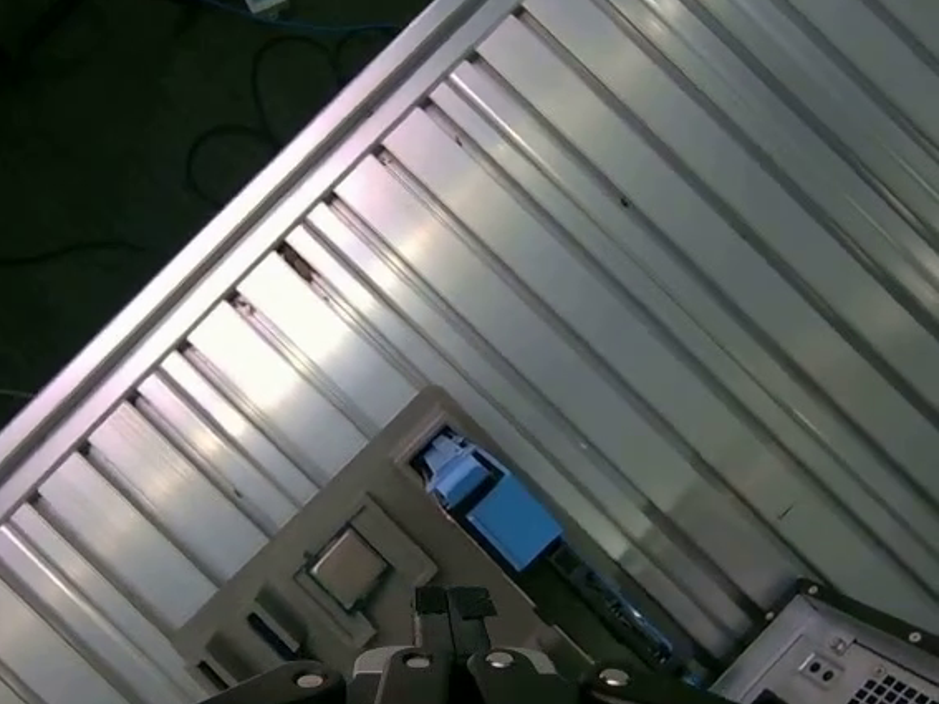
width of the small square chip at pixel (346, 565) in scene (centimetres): 3
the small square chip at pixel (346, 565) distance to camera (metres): 0.36
